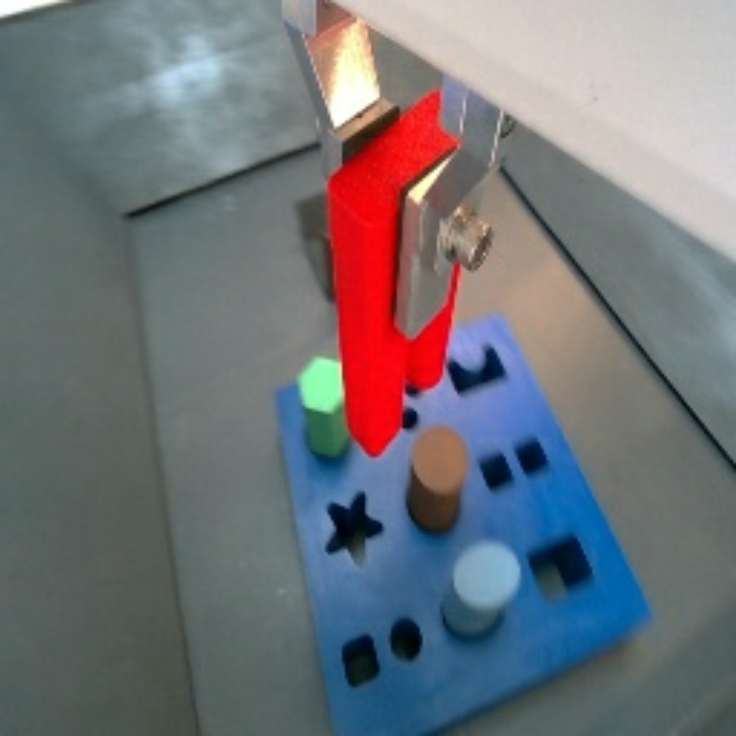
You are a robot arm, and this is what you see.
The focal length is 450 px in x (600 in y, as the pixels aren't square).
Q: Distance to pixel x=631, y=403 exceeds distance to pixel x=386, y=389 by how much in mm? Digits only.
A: 285
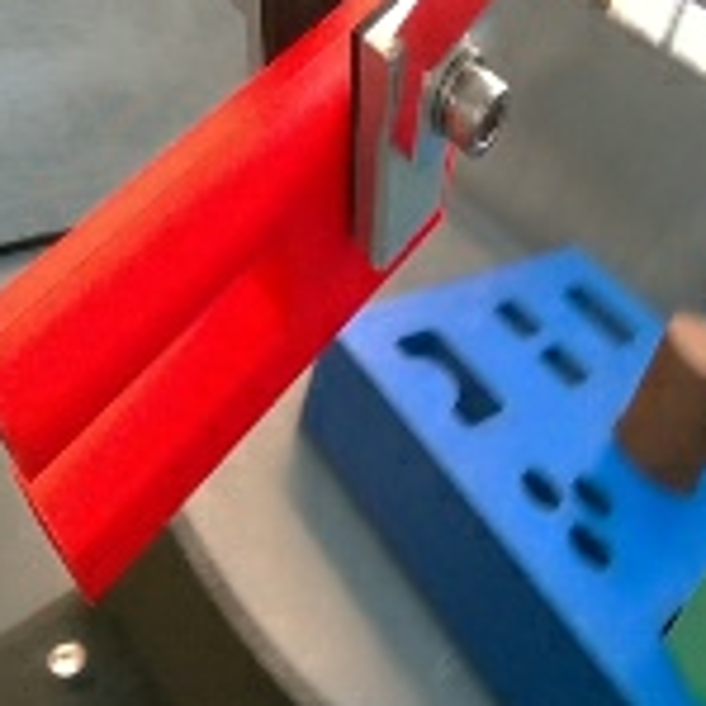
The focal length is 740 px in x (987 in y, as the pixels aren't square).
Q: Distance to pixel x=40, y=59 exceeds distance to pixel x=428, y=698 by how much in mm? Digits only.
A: 103
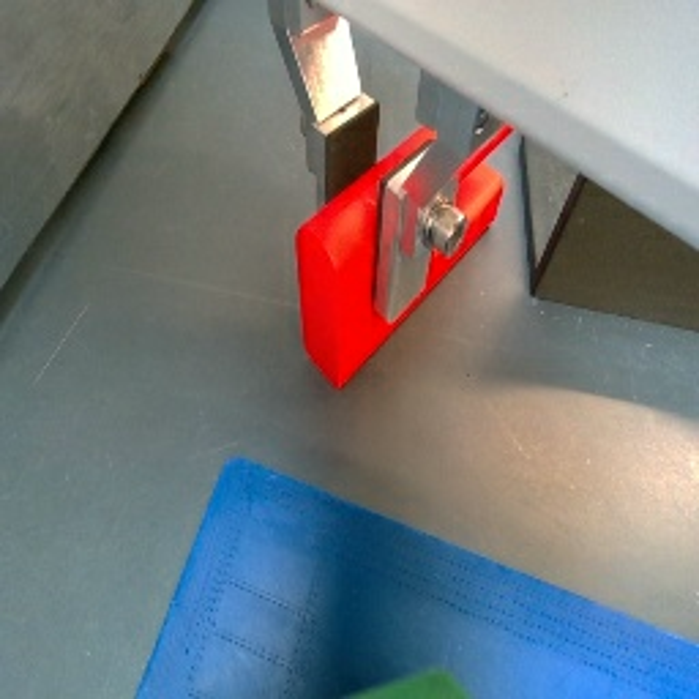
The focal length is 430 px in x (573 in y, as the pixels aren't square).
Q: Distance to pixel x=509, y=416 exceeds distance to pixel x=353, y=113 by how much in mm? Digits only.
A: 20
